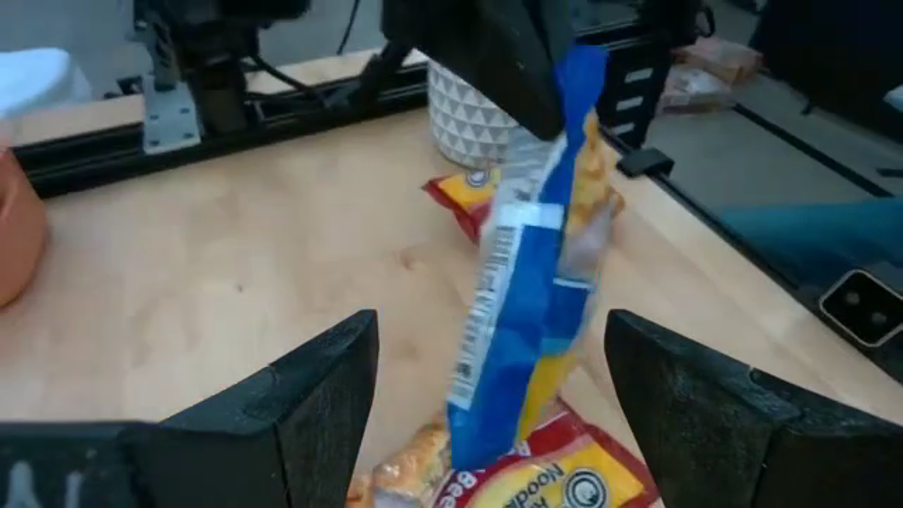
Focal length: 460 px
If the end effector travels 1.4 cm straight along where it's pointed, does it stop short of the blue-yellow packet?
Yes.
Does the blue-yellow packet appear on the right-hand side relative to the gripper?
Yes.
